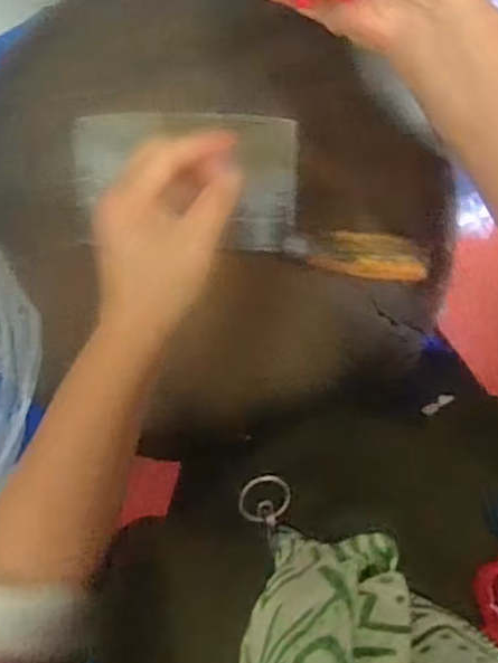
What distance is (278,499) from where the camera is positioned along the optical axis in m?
0.32

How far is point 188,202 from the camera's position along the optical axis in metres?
0.34

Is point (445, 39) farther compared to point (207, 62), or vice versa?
point (207, 62)

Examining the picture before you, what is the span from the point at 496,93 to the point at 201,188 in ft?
0.52

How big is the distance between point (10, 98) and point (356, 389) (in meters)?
0.34

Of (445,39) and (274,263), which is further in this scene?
(274,263)

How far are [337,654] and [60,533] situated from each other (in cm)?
20.8

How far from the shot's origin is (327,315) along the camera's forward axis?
1.630 ft

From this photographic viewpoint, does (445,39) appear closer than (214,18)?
Yes

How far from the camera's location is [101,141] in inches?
19.00

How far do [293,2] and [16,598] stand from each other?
33.5 cm

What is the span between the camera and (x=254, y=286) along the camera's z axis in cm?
50.5

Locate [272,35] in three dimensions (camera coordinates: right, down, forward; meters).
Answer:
(0.018, -0.227, 0.453)

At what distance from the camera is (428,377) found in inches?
19.50

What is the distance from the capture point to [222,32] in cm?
45.8

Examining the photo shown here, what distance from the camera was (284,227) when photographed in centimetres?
47.1

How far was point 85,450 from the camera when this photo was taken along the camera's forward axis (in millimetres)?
346

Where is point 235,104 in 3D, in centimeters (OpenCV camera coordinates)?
(-1.1, -17.9, 47.3)

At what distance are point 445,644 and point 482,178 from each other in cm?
22.8

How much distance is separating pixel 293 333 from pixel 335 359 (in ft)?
0.12

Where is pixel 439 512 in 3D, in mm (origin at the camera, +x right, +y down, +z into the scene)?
(87, 79, 328)
